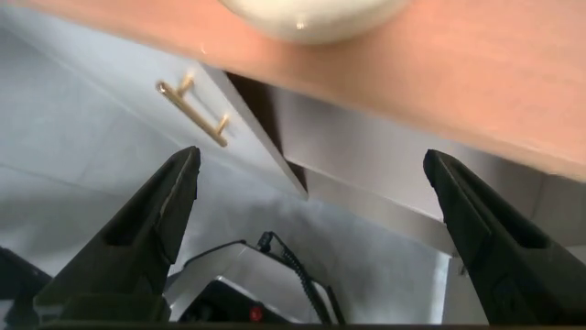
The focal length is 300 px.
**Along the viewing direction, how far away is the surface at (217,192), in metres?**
approximately 1.031 m

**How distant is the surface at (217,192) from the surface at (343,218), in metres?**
approximately 0.440 m

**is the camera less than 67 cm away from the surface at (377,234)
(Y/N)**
N

